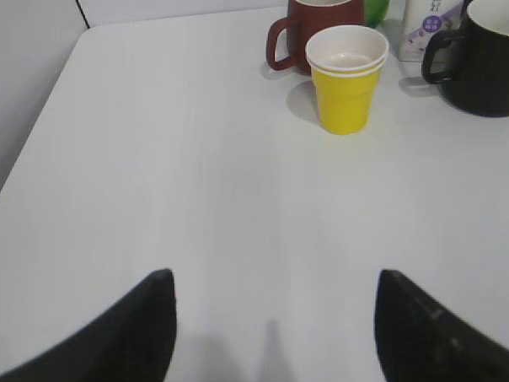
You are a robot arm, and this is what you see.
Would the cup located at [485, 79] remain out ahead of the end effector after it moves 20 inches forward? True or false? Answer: False
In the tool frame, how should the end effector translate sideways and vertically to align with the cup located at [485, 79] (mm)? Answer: Move the gripper 199 millimeters right and 31 millimeters up.
